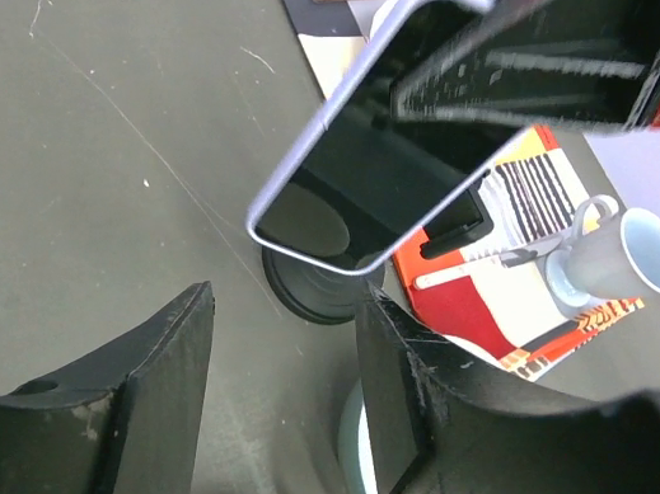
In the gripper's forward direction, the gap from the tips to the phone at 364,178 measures 7.7cm.
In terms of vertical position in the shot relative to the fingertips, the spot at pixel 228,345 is further down.
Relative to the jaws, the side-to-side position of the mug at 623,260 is 31.6cm to the right.
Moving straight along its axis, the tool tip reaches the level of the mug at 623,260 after 19.3cm.
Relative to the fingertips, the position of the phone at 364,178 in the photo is higher.
